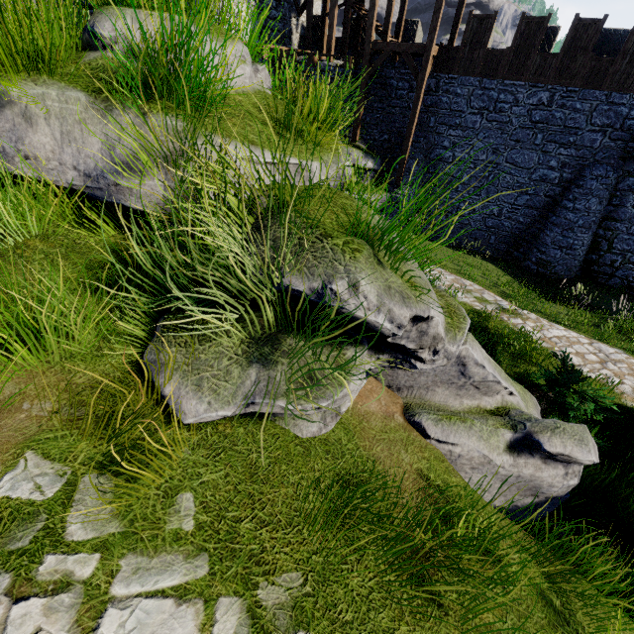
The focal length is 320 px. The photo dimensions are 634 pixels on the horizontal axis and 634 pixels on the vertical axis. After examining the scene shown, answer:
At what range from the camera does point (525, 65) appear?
44.9ft

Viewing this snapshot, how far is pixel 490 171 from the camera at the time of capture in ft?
53.4

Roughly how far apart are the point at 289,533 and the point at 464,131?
19.2 m

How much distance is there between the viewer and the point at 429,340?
235cm

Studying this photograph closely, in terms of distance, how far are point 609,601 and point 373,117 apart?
19.9 metres

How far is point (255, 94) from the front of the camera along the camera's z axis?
3936 millimetres

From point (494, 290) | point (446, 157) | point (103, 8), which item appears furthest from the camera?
point (446, 157)

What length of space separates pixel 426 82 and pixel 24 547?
20300mm

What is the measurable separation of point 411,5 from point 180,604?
11069 centimetres

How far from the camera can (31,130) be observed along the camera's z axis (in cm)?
246

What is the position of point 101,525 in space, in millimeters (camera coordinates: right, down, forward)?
(-1009, 976, 1484)

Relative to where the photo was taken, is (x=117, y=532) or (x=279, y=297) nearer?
(x=117, y=532)

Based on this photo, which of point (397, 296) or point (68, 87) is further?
point (68, 87)

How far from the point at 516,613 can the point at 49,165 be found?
4610 millimetres

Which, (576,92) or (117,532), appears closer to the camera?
(117,532)

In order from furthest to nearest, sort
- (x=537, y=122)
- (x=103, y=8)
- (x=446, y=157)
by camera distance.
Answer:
(x=446, y=157) > (x=537, y=122) > (x=103, y=8)

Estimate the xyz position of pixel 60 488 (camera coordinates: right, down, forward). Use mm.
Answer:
(-1250, 839, 1547)

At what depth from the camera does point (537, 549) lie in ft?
8.63

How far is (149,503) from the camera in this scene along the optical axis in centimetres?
165

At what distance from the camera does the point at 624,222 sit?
48.1ft

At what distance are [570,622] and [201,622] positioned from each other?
7.94 feet

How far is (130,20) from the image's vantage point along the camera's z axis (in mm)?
2838

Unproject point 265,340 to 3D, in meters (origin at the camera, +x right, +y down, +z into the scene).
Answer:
(-0.35, 0.16, 2.16)
